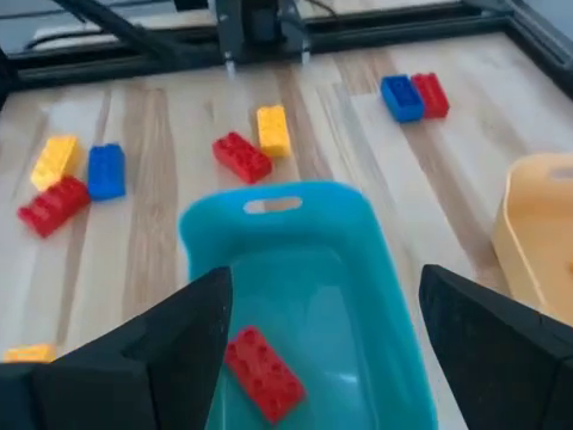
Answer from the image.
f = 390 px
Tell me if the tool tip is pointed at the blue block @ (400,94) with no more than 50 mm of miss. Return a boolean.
False
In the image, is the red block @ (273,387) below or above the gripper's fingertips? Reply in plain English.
In the image, the red block @ (273,387) is below the gripper's fingertips.
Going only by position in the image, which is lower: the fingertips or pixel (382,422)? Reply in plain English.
Pixel (382,422) is lower in the image.
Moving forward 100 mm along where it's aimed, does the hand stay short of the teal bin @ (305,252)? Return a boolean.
True
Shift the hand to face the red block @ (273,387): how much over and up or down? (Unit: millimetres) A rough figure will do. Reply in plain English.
Move the gripper 22 mm to the left and 151 mm down.
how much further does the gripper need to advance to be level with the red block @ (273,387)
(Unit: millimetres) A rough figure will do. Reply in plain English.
Around 113 mm to go.
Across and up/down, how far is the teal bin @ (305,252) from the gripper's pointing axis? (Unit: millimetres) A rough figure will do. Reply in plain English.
To line the gripper up with the teal bin @ (305,252) in its own frame, it should move 2 mm to the right and 98 mm down.
